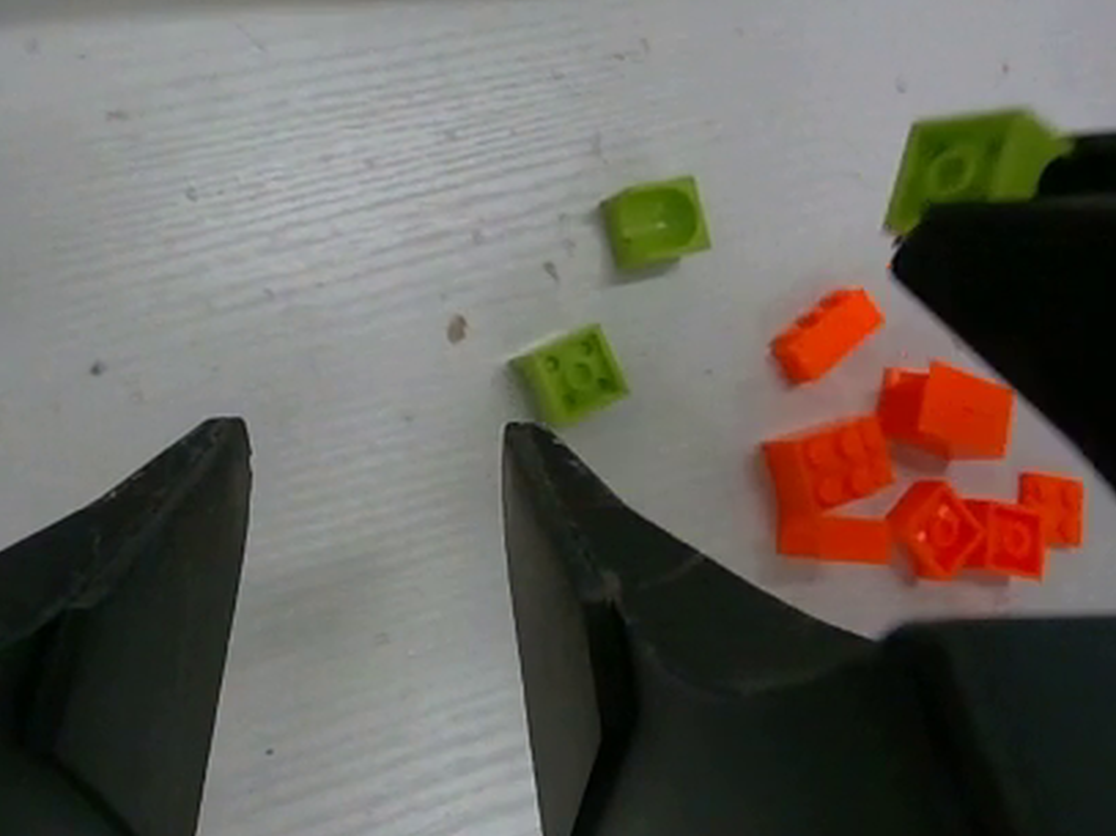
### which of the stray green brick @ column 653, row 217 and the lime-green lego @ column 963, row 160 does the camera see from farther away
the stray green brick

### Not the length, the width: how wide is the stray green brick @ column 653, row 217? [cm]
2 cm

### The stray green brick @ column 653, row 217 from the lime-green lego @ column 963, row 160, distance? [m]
0.09 m

